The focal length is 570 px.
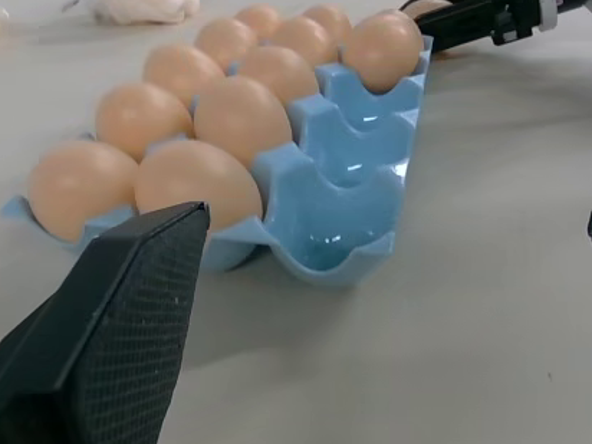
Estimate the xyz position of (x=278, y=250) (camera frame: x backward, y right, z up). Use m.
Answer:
(-0.185, -0.006, -0.009)

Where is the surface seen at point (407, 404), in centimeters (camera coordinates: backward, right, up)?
(-16.4, 3.2, -5.2)

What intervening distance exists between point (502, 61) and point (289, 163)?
259mm

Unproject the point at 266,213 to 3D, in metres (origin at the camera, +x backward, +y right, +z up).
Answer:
(-0.210, -0.011, 0.004)

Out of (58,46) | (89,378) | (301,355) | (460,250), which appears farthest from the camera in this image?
(58,46)

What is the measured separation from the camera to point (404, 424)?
15.8cm

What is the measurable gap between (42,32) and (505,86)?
1.369ft

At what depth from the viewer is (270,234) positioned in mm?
181

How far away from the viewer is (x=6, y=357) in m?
0.065

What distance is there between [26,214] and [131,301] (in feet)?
0.519

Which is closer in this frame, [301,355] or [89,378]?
[89,378]

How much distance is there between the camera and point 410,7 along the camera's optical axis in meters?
0.390

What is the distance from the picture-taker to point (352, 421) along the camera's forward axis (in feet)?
0.528

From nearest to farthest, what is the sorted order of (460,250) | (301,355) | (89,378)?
(89,378) → (301,355) → (460,250)

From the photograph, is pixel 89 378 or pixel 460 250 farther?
pixel 460 250

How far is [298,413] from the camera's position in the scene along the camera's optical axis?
0.165 metres

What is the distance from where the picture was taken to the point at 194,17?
0.547m

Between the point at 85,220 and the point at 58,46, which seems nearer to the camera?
the point at 85,220

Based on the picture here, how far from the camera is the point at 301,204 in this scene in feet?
0.692

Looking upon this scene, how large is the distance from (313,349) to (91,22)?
0.484m

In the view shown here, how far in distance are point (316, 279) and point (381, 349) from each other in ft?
0.101

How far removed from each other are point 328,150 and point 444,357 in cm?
10.7

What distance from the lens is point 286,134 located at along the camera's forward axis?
0.235m
